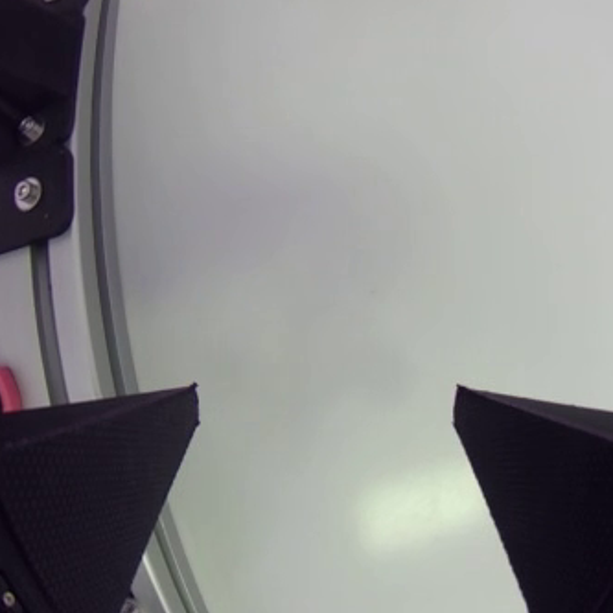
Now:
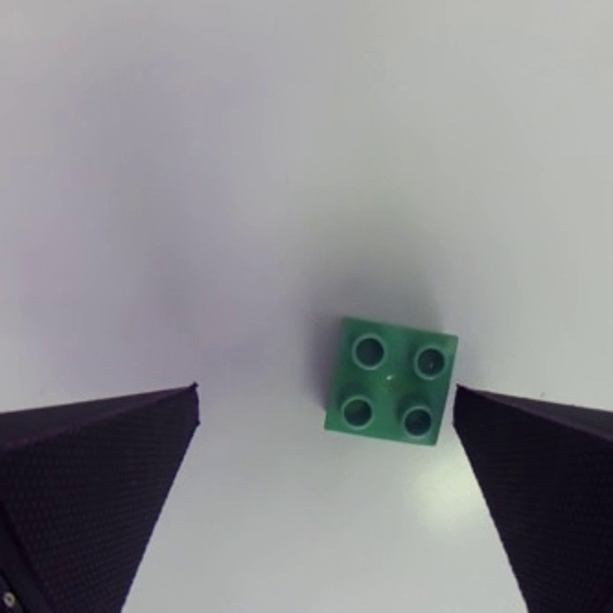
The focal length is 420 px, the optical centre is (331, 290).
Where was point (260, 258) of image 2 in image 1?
[566, 261]
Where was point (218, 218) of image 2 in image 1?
[550, 226]
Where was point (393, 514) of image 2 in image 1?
hidden
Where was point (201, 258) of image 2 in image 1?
[536, 246]
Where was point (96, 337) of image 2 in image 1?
[450, 266]
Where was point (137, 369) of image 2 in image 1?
[475, 300]
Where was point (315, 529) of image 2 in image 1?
hidden
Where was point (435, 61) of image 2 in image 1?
out of view
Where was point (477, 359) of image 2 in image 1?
out of view
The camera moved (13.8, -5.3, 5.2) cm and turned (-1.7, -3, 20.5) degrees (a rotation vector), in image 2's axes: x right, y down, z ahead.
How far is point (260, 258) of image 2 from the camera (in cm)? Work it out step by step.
In image 1: (566, 261)
Lens distortion: too large to triangulate
Estimated depth ≈ 13.0 cm
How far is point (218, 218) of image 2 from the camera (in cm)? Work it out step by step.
In image 1: (550, 226)
Lens distortion: too large to triangulate
Estimated depth ≈ 13.1 cm
